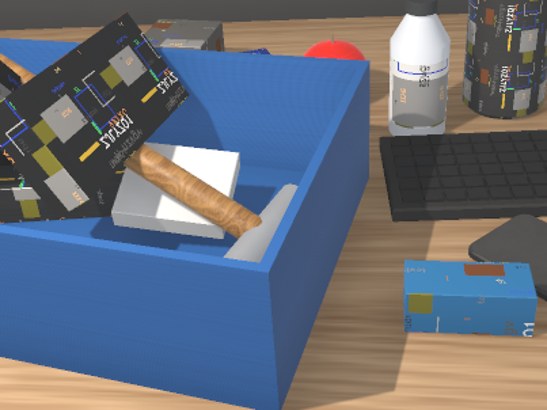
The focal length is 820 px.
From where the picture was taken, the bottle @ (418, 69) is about 78.7 centimetres away.
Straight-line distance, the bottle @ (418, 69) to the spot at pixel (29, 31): 62.3 centimetres.
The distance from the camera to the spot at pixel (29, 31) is 115.4 centimetres.
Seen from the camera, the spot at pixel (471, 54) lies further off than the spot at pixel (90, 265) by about 31.9 centimetres.
